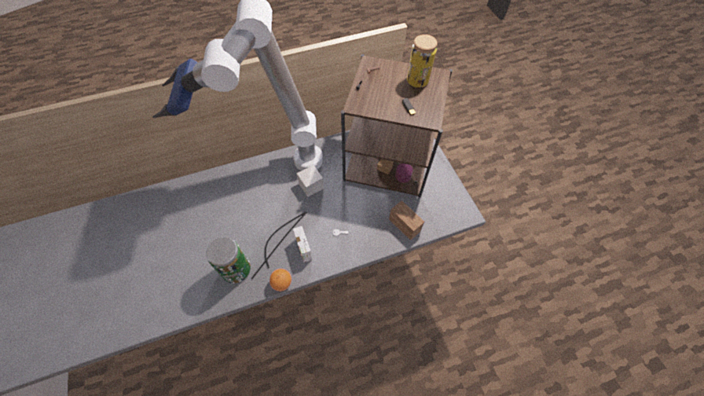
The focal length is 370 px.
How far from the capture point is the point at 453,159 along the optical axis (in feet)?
7.328

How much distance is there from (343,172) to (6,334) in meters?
1.019

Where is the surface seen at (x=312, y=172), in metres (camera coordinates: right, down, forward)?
(-0.127, -0.082, 1.175)

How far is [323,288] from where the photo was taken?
182.5cm

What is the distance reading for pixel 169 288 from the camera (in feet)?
3.422

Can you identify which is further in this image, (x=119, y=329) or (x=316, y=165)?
(x=316, y=165)

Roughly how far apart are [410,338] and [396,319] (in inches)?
4.11

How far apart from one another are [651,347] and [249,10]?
2.139m

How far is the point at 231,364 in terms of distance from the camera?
1.646 metres

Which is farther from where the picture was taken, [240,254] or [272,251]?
[272,251]

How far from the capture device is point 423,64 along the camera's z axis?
3.049 feet

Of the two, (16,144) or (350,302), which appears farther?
(350,302)

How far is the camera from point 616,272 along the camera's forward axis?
187.7 cm

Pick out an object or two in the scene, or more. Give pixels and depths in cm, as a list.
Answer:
- jar (421,60): 92.0 cm
- cylinder (404,173): 119.2 cm
- box (302,244): 103.9 cm

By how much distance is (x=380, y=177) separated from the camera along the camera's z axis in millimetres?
1229

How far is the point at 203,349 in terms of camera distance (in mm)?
1679

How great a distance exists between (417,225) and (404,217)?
0.153 feet

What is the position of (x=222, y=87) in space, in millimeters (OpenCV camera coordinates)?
(-284, -243, 808)
